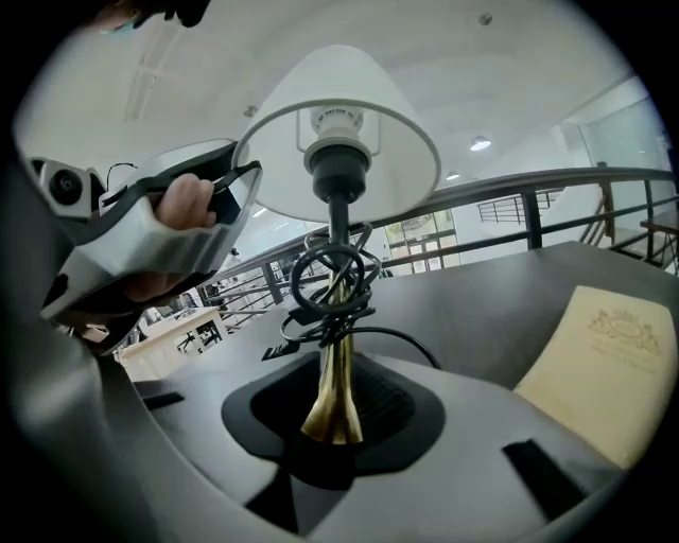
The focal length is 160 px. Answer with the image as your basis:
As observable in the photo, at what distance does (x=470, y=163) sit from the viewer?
373.2 centimetres

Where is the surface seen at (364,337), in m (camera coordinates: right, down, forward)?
(0.045, 0.127, 0.290)

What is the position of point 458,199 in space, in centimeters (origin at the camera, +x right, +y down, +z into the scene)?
(43.9, -26.6, 48.6)

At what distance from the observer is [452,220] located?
547.1cm

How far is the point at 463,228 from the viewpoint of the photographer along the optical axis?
519.5 cm

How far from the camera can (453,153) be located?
11.877 feet

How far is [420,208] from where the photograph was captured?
557 millimetres

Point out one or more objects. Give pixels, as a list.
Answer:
- black cord (331,279)
- flared brass stem (333,371)
- table lamp (337,202)

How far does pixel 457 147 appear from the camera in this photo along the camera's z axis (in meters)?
3.421

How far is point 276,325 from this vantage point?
454 millimetres

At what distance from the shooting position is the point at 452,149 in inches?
137.94
